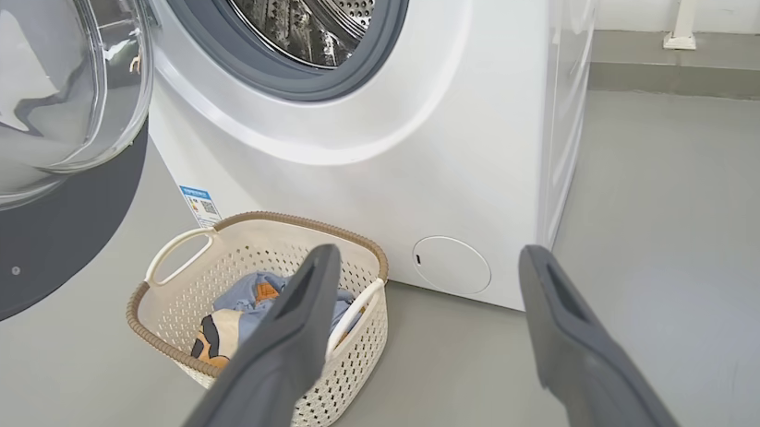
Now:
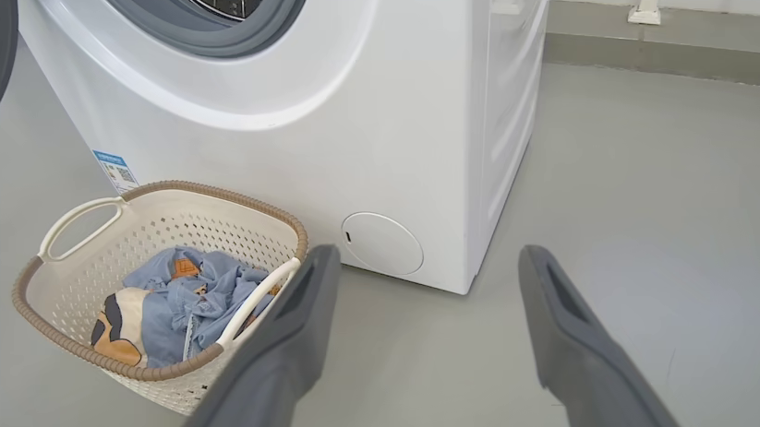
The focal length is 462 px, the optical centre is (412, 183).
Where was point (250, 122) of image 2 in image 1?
[333, 156]
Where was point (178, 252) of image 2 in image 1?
[260, 277]
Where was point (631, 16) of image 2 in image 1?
[666, 42]
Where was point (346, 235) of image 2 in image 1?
[416, 258]
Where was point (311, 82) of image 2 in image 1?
[392, 120]
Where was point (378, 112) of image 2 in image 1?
[455, 145]
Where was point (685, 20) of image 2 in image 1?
[720, 44]
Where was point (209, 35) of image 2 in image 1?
[301, 82]
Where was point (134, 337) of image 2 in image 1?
[233, 354]
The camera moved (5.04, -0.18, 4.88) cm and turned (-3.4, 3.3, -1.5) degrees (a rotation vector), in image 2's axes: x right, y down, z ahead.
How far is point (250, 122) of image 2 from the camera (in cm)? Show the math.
Same point in image 1: (333, 156)
Lens distortion: small
With the camera's turn undone = (333, 156) rotated by (3.4, -3.3, 1.5) degrees = (306, 125)
Parallax in x = 306 − 250 = 56 px
Pixels from centre = 306 − 412 = -106 px
Depth = (focal length × move right − pixels from centre × move ahead) / parallax = (462 × 5.04 − (-106) × 4.88) / 56 = (2328.48 − (-517.28)) / 56 = 2845.76 / 56 = 50.8 cm
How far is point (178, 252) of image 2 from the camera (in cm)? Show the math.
Same point in image 1: (260, 277)
Lens distortion: small
With the camera's turn undone = (260, 277) rotated by (3.4, -3.3, 1.5) degrees = (230, 246)
Parallax in x = 230 − 178 = 52 px
Pixels from centre = 230 − 412 = -182 px
Depth = (focal length × move right − pixels from centre × move ahead) / parallax = (462 × 5.04 − (-182) × 4.88) / 52 = (2328.48 − (-888.16)) / 52 = 3216.64 / 52 = 61.9 cm
